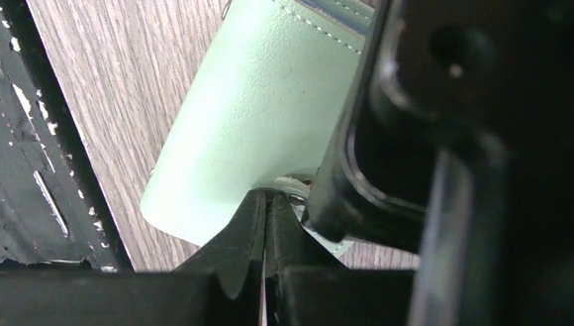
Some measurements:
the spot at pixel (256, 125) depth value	133 millimeters.
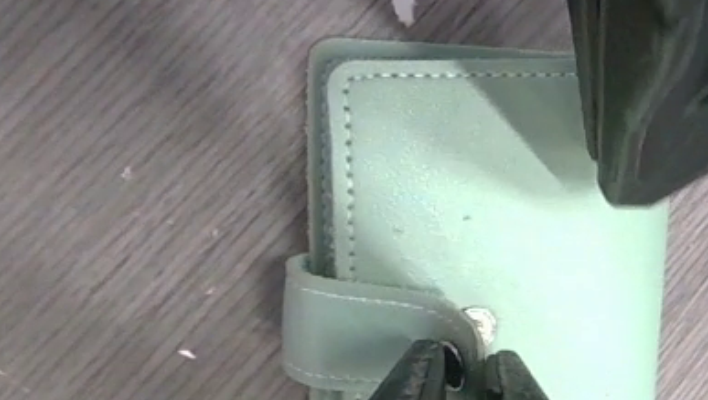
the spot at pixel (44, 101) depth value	149 millimeters.
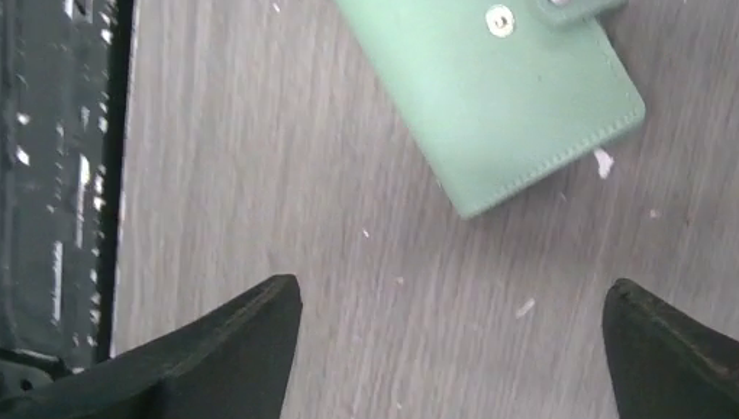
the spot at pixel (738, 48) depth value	203 millimeters.
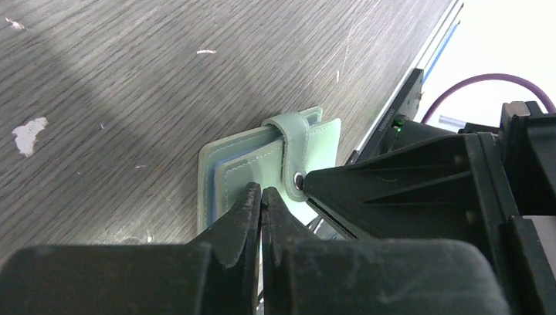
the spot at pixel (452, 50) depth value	556 millimeters.
